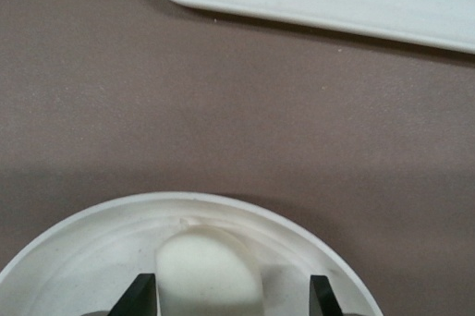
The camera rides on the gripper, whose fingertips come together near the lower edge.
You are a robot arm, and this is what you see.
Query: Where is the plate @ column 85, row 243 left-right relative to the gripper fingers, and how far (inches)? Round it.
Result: Left by 3 in.
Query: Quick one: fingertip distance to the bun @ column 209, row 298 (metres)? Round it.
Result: 0.03 m.
